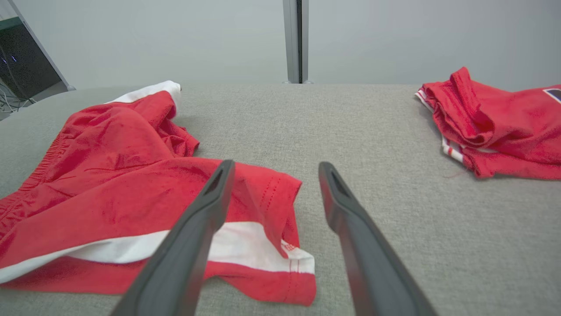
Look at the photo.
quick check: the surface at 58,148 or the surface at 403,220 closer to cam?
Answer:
Going with the surface at 403,220.
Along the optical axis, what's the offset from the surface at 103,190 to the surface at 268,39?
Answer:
The surface at 268,39 is 465 millimetres farther back.
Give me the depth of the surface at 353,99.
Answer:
Roughly 327 millimetres from the viewpoint.
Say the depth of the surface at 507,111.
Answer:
Depth: 228 millimetres.
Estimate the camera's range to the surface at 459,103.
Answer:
The surface at 459,103 sits about 246 millimetres away.
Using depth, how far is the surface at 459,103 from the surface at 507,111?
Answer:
Roughly 47 millimetres.
